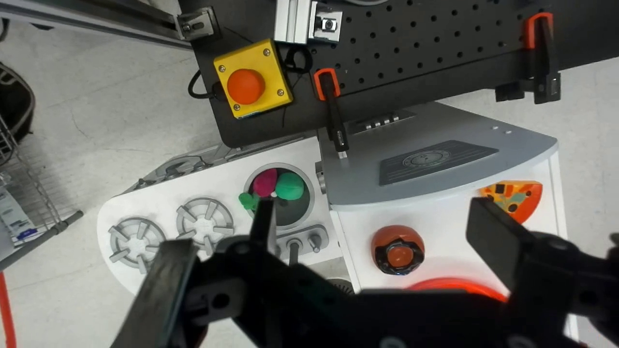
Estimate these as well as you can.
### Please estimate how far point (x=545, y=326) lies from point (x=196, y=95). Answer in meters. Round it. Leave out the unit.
0.5

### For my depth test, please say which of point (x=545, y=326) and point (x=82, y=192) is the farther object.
point (x=82, y=192)

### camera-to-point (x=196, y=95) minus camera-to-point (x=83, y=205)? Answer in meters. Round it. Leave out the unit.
-0.8

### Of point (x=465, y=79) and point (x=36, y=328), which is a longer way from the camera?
point (x=36, y=328)

